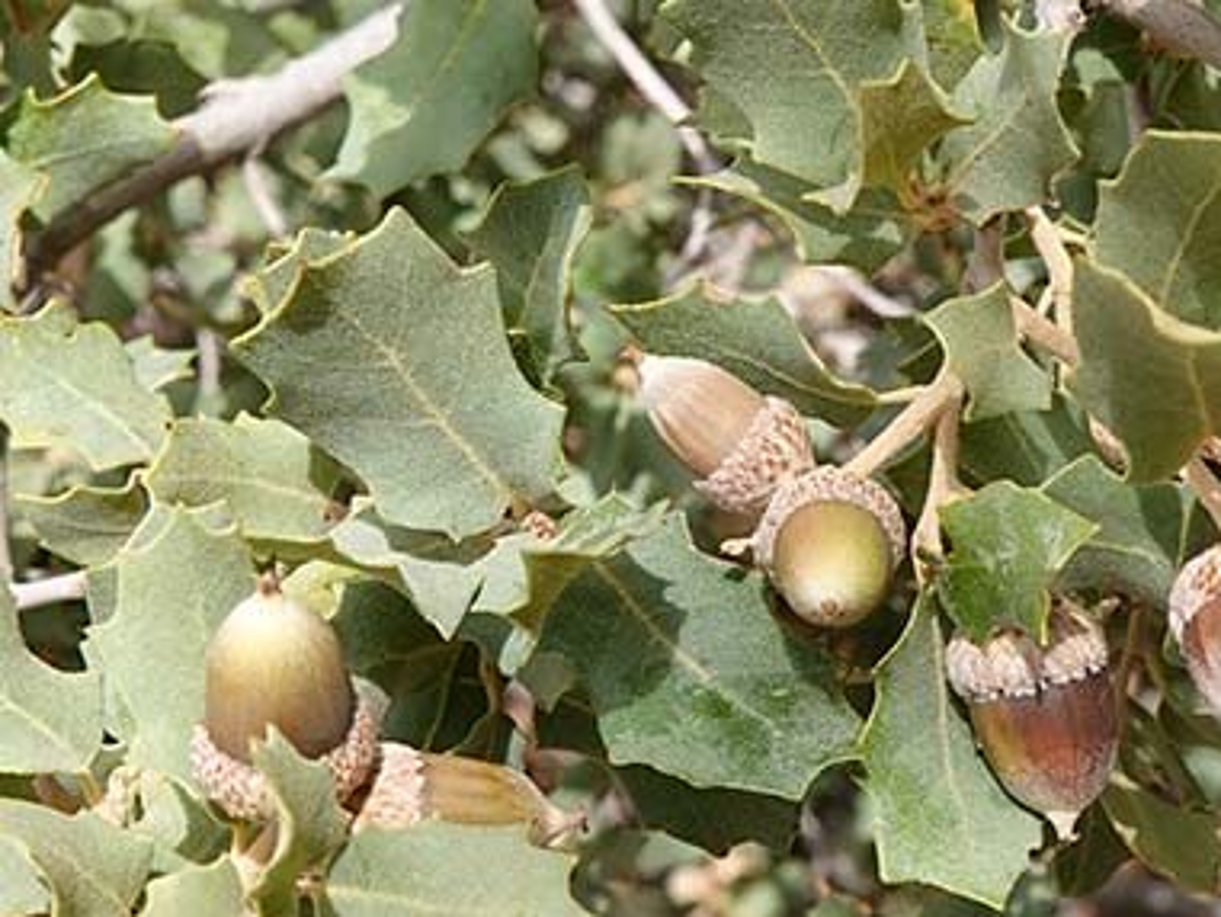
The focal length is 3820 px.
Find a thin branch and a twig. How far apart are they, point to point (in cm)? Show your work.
Thin branch: pixel (908, 424), depth ~ 34.0 cm
Twig: pixel (940, 488), depth ~ 33.7 cm
Gap in the image plane ~ 0.6 cm
Depth gap = 34.0 - 33.7 = 0.3 cm
Straight-line distance = sqrt(gap in the image plane**2 + depth gap**2) = sqrt(0.6**2 + 0.3**2) = 0.7 cm
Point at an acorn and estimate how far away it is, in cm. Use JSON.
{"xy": [280, 697], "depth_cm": 31.9}
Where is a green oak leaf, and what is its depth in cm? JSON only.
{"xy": [408, 379], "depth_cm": 33.9}
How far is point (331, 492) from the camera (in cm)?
37.1
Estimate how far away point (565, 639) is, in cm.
34.5
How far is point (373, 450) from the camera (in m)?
0.342
